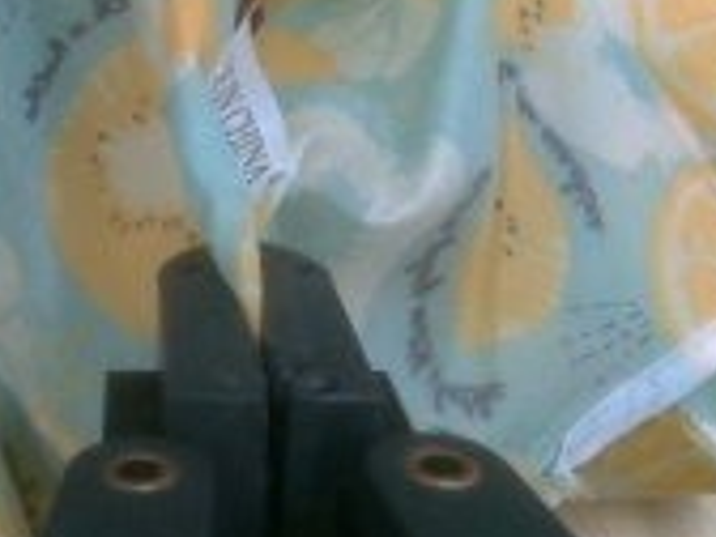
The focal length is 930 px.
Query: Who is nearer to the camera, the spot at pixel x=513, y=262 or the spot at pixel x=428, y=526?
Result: the spot at pixel x=428, y=526
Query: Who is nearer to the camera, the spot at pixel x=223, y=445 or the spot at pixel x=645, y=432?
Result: the spot at pixel x=223, y=445
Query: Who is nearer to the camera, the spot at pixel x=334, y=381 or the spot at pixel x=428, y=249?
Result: the spot at pixel x=334, y=381
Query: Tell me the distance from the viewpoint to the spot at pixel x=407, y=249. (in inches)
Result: 5.8 inches
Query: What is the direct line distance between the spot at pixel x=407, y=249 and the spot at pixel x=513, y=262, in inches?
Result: 1.0 inches
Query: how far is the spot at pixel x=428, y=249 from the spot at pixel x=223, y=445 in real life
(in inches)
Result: 3.1 inches
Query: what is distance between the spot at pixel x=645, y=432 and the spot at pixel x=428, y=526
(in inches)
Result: 4.5 inches
